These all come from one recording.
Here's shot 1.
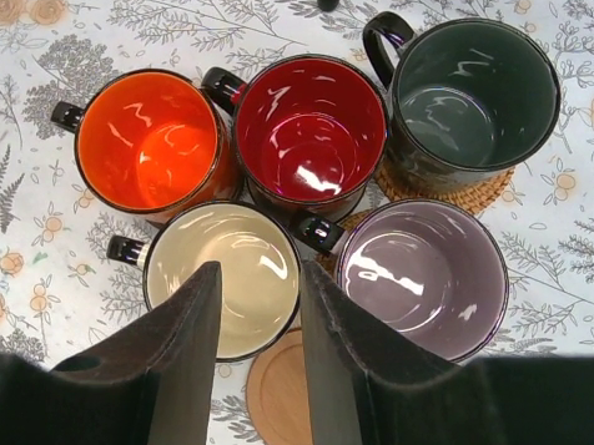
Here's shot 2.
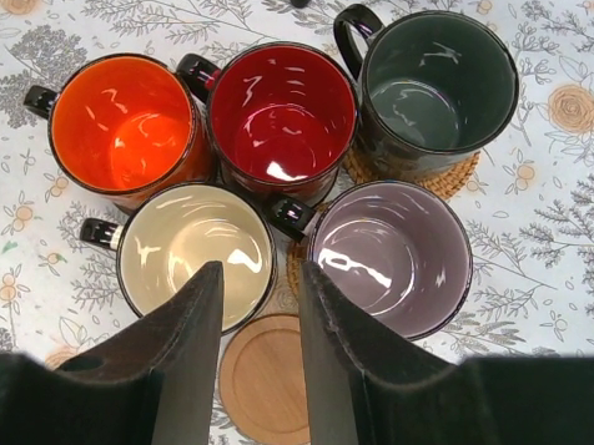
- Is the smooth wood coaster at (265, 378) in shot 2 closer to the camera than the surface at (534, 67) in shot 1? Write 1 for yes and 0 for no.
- 0
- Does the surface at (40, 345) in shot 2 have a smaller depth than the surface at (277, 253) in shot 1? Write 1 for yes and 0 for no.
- 0
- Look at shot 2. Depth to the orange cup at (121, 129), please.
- 353 mm
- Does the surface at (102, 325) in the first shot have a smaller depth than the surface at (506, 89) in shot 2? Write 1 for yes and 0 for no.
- 0
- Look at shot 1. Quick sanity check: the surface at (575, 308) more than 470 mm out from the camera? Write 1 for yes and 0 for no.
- 0
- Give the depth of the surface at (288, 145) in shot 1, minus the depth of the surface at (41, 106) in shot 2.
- 60 mm
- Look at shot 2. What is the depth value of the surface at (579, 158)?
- 382 mm
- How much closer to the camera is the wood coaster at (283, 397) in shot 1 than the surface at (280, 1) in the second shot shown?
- 53 mm
